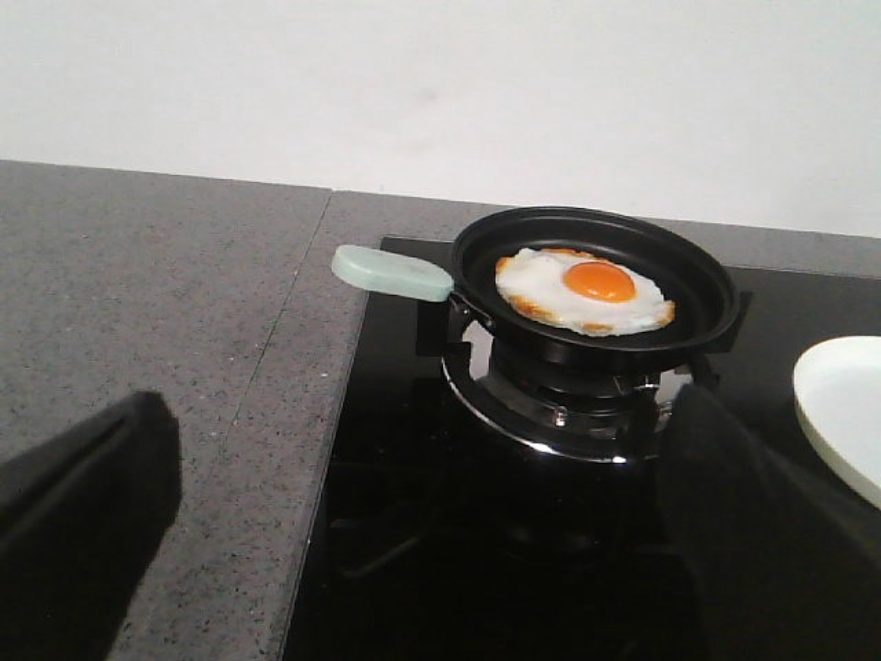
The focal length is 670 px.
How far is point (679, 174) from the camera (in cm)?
67.0
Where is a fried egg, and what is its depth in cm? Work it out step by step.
Pixel: (565, 288)
Opposite edges: (496, 269), (674, 317)
Apparent size = √((674 - 496)² + (317 - 269)²) = 184 px
Actual size ≈ 10.9 cm
Distance = focal length × actual size / apparent size = 670 × 10.9 / 184 = 39.7 cm
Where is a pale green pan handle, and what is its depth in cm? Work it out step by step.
Pixel: (368, 269)
Opposite edges: (331, 261), (451, 287)
Apparent size = √((451 - 331)² + (287 - 261)²) = 123 px
Actual size ≈ 6.3 cm
Distance = focal length × actual size / apparent size = 670 × 6.3 / 123 = 34.3 cm
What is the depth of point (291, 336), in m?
0.47
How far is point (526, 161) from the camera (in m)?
0.67
